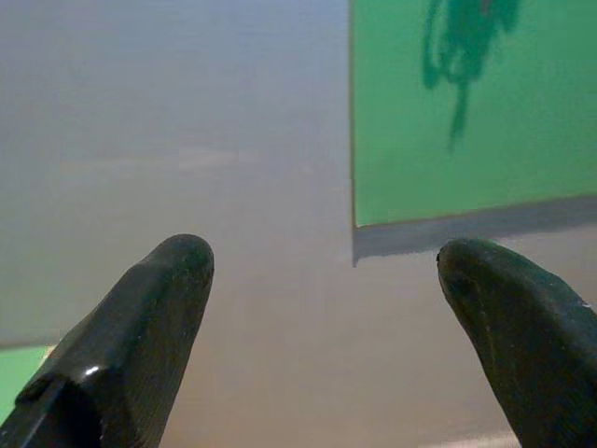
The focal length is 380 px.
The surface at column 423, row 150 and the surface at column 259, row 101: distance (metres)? approximately 0.157 metres
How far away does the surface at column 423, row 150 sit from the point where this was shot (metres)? approximately 0.355 metres
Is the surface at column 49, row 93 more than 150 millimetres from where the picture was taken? yes
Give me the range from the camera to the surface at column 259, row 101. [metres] approximately 0.324 metres
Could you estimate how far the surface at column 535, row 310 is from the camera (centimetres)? approximately 6.6 centimetres
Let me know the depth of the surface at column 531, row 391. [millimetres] approximately 68 millimetres
